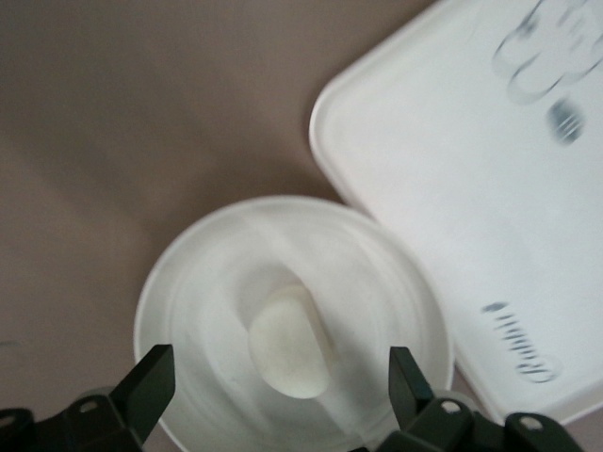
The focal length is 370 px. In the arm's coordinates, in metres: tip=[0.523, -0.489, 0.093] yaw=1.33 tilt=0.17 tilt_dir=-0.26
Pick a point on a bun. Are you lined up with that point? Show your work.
Bun: at (286, 345)
Spot straight below the gripper: (288, 300)
Gap right in the image ≈ -0.001 m
Gap up in the image ≈ -0.026 m
Image right, in the arm's axes = (cos(yaw), sin(yaw)) = (cos(1.33), sin(1.33)) = (0.238, 0.971)
Image up, in the arm's axes = (-sin(yaw), cos(yaw)) = (-0.971, 0.238)
Move = gap right * image right + gap up * image up = -0.001 * (0.238, 0.971) + (-0.026) * (-0.971, 0.238) = (0.025, -0.007) m
Target = tip + move = (0.523, -0.489) + (0.025, -0.007) = (0.548, -0.496) m
Distance to move = sqrt(0.025^2 + (-0.007)^2) = 0.026 m
Lined up (within 0.02 m)? 0.026 >= 0.02, so no
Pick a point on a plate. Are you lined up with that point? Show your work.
Plate: at (188, 253)
Spot straight below the gripper: (288, 300)
Gap right in the image ≈ -0.060 m
Gap up in the image ≈ 0.033 m
Image right, in the arm's axes = (cos(yaw), sin(yaw)) = (cos(1.33), sin(1.33)) = (0.238, 0.971)
Image up, in the arm's axes = (-sin(yaw), cos(yaw)) = (-0.971, 0.238)
Move = gap right * image right + gap up * image up = -0.060 * (0.238, 0.971) + 0.033 * (-0.971, 0.238) = (-0.046, -0.050) m
Target = tip + move = (0.523, -0.489) + (-0.046, -0.050) = (0.477, -0.539) m
Distance to move = sqrt((-0.046)^2 + (-0.050)^2) = 0.068 m
Lined up (within 0.02 m)? 0.068 >= 0.02, so no
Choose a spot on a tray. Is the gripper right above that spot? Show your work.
Tray: at (471, 189)
Spot straight below the gripper: (288, 300)
Gap right in the image ≈ 0.117 m
Gap up in the image ≈ 0.066 m
Image right, in the arm's axes = (cos(yaw), sin(yaw)) = (cos(1.33), sin(1.33)) = (0.238, 0.971)
Image up, in the arm's axes = (-sin(yaw), cos(yaw)) = (-0.971, 0.238)
Move = gap right * image right + gap up * image up = 0.117 * (0.238, 0.971) + 0.066 * (-0.971, 0.238) = (-0.036, 0.129) m
Target = tip + move = (0.523, -0.489) + (-0.036, 0.129) = (0.487, -0.360) m
Distance to move = sqrt((-0.036)^2 + 0.129^2) = 0.134 m
Lined up (within 0.02 m)? 0.134 >= 0.02, so no
